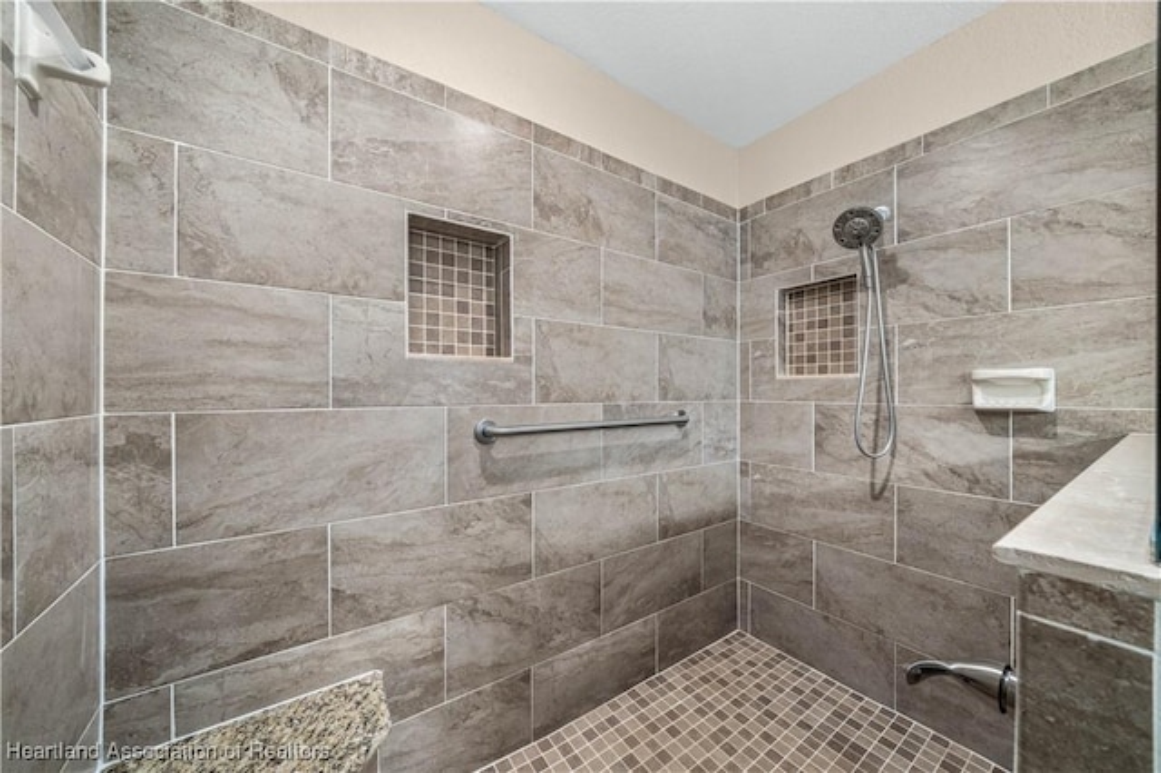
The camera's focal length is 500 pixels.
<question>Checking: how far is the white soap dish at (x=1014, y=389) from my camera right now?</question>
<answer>approximately 1189 mm</answer>
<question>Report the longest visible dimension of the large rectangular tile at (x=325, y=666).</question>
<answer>approximately 599 mm</answer>
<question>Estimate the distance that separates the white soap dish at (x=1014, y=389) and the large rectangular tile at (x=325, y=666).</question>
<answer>approximately 1685 mm</answer>
